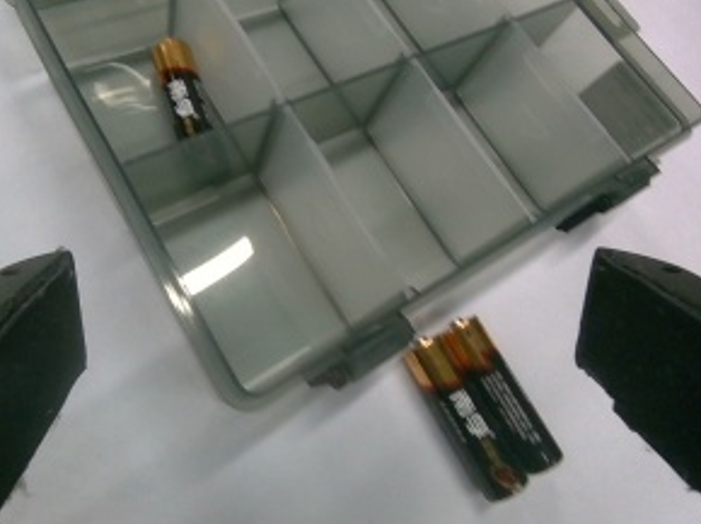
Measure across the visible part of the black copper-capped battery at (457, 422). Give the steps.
Physical size: about 1.2 cm
Edge pixels: (443, 431), (478, 410)
Apparent size = sqrt((478 - 443)^2 + (431 - 410)^2) = 41 px
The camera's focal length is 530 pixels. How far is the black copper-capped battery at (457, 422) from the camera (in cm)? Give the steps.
Depth = focal length * physical size / apparent size = 530 * 1.2 / 41 = 15.5 cm
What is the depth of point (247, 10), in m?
0.21
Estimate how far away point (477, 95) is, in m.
0.21
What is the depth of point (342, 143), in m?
0.19
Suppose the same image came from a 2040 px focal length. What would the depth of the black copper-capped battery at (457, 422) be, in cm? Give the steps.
Depth = focal length * physical size / apparent size = 2040 * 1.2 / 41 = 59.7 cm
